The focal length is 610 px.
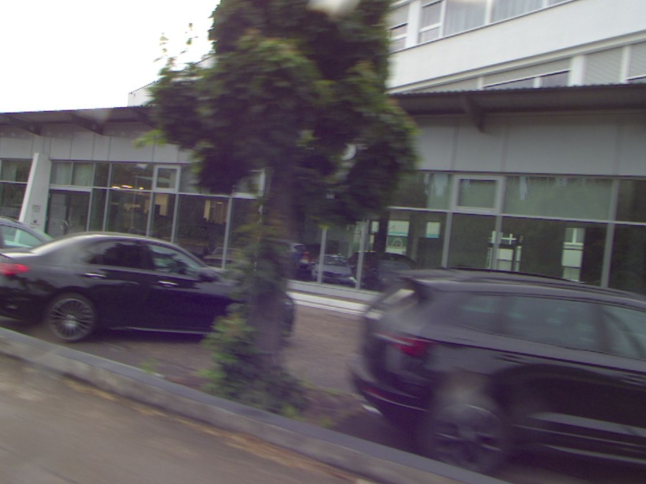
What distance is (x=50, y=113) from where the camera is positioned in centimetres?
2135

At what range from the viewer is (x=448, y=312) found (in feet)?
17.1

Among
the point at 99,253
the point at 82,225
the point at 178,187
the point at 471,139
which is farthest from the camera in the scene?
the point at 82,225

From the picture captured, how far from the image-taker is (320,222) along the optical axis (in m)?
6.47

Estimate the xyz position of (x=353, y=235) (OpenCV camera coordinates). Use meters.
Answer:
(0.32, -0.07, 6.71)

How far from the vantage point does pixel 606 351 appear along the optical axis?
523cm

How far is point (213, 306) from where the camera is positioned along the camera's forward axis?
29.4 feet

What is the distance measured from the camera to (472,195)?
1569cm

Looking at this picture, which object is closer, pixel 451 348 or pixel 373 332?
pixel 451 348

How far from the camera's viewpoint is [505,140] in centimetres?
1507

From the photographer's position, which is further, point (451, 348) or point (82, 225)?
point (82, 225)

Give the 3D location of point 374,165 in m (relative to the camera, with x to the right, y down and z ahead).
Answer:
(0.51, -0.75, 6.31)

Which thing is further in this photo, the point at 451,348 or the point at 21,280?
the point at 21,280

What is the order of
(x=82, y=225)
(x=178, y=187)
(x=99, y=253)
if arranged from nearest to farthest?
(x=99, y=253)
(x=178, y=187)
(x=82, y=225)

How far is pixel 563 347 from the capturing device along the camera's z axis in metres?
5.11

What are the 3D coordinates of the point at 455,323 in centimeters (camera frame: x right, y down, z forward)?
(106, 64, 508)

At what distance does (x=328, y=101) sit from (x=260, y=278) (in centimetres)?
181

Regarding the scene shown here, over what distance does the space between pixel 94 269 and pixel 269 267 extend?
3194 millimetres

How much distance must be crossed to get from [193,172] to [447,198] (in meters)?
10.2

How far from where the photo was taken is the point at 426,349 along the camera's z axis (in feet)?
16.6

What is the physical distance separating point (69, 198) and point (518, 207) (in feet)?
54.1

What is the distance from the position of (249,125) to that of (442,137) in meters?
11.0

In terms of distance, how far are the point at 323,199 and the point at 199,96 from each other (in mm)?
1595
